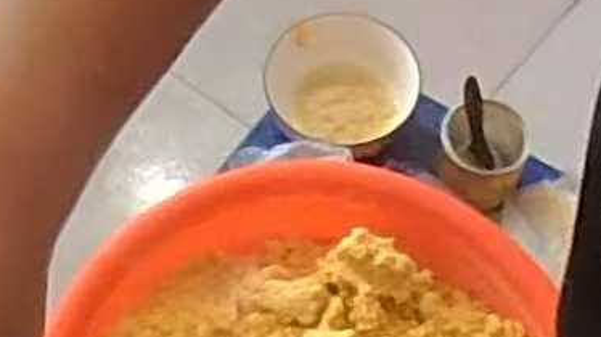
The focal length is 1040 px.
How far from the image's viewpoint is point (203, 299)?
2.909 feet

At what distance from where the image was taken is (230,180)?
0.869 meters

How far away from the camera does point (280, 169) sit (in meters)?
0.876

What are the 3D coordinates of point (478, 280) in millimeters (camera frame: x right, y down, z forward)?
(148, 93, 880)

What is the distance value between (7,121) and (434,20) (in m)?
1.462

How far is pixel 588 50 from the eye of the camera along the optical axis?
5.746 feet

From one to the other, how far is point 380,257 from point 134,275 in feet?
0.678

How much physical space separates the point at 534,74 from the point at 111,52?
153.2cm

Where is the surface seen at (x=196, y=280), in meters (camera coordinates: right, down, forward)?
(-0.089, 0.096, 0.888)

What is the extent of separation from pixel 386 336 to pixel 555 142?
1031mm

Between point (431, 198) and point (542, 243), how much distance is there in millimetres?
159

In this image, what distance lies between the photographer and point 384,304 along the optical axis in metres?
0.834

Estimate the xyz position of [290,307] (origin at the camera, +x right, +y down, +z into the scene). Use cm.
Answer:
(-0.9, 11.4, 85.3)

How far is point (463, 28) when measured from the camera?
1715mm

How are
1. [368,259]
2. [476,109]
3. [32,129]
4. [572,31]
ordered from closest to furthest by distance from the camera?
[32,129]
[368,259]
[476,109]
[572,31]

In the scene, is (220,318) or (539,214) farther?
(539,214)

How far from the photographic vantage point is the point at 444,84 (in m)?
1.732

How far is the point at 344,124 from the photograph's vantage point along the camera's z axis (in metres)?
1.082

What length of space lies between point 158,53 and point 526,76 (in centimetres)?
151.1

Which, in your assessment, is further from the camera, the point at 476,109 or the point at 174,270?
the point at 476,109

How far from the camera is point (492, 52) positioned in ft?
5.706

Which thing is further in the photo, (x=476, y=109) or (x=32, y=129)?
(x=476, y=109)

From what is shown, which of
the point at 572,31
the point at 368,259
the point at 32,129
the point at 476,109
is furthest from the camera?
the point at 572,31
